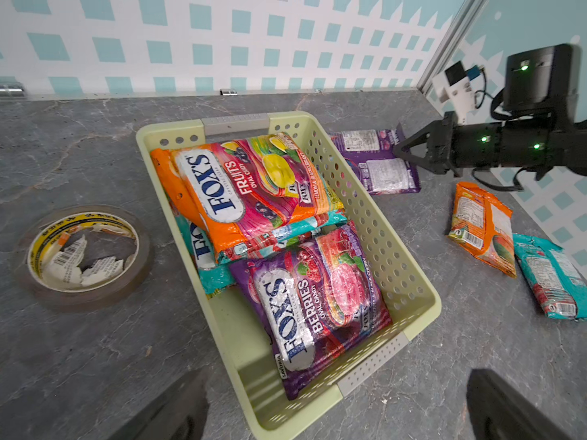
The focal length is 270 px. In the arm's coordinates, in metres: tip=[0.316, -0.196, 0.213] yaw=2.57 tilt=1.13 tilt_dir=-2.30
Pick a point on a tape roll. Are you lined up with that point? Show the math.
Tape roll: at (73, 218)
Where the gripper would land if lowered vertically: (276, 417)
Error right in the image ≈ -0.212 m
Error up in the image ≈ 0.155 m
Image right, in the arm's axes = (cos(yaw), sin(yaw)) = (cos(2.57), sin(2.57)) = (-0.841, 0.541)
Image up, in the arm's axes = (-sin(yaw), cos(yaw)) = (-0.541, -0.841)
Move = error right · image right + error up · image up = -0.212 · (-0.841, 0.541) + 0.155 · (-0.541, -0.841) = (0.094, -0.245) m
Target = tip + move = (0.316, -0.196) + (0.094, -0.245) = (0.410, -0.441) m
Distance to move = √(0.094² + (-0.245)²) = 0.262 m
Lined up (within 0.02 m)? 0.262 ≥ 0.02, so no
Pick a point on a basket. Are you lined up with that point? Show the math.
Basket: at (235, 326)
Where the gripper would land if lowered vertically: (276, 417)
Error right in the image ≈ -0.042 m
Error up in the image ≈ 0.079 m
Image right, in the arm's axes = (cos(yaw), sin(yaw)) = (cos(2.57), sin(2.57)) = (-0.841, 0.541)
Image up, in the arm's axes = (-sin(yaw), cos(yaw)) = (-0.541, -0.841)
Move = error right · image right + error up · image up = -0.042 · (-0.841, 0.541) + 0.079 · (-0.541, -0.841) = (-0.007, -0.089) m
Target = tip + move = (0.316, -0.196) + (-0.007, -0.089) = (0.309, -0.285) m
Distance to move = √((-0.007)² + (-0.089)²) = 0.089 m
Lined up (within 0.02 m)? 0.089 ≥ 0.02, so no
